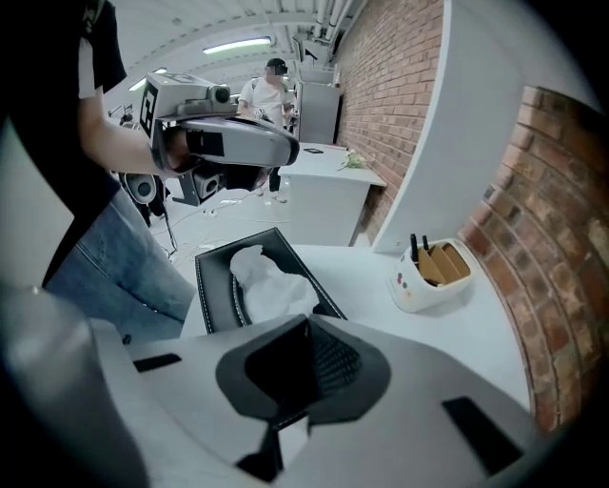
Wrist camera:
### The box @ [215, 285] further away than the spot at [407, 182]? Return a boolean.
False

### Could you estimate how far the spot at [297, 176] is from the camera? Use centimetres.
69

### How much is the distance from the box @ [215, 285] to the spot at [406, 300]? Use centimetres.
30

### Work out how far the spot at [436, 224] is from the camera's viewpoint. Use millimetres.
264

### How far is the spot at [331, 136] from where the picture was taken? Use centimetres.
160

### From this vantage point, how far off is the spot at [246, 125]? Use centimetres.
9

